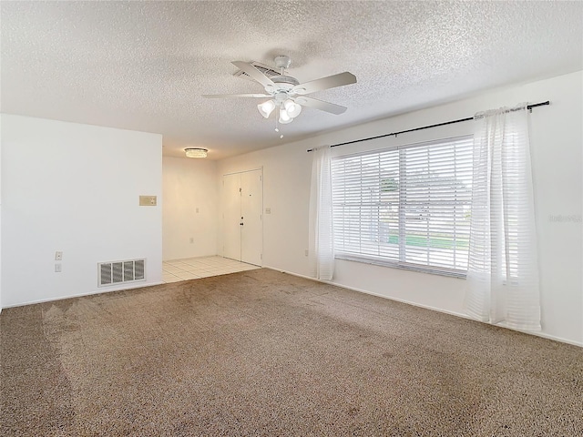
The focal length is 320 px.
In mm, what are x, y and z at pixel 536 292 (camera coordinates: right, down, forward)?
(2287, 694, 2973)

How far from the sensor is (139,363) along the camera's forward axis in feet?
8.17

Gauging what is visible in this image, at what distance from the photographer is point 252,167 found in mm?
6652

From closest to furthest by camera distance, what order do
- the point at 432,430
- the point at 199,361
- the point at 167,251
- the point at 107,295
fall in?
the point at 432,430 → the point at 199,361 → the point at 107,295 → the point at 167,251

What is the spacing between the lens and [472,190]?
333cm

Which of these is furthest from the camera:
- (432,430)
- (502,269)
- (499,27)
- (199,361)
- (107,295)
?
(107,295)

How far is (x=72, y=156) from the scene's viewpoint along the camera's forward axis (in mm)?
4328

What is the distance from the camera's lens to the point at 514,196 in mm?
3066

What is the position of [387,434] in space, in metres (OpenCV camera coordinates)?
(0.52, 1.17, 1.72)

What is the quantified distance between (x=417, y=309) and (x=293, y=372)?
2060 millimetres

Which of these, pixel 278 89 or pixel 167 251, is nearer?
pixel 278 89

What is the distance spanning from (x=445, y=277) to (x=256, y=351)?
2.35 metres

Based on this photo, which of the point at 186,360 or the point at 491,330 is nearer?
the point at 186,360

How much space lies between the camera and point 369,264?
452 centimetres

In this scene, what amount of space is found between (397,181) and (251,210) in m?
3.46

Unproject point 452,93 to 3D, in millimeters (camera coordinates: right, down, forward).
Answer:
(1655, -1290, 3273)

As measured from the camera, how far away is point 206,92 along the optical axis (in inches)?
125

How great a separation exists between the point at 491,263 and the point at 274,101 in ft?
8.58

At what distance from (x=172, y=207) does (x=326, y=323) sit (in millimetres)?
5090

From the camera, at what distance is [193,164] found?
744 centimetres

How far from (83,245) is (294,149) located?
3.59 metres

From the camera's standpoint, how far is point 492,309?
3199 mm

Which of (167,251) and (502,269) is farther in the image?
(167,251)
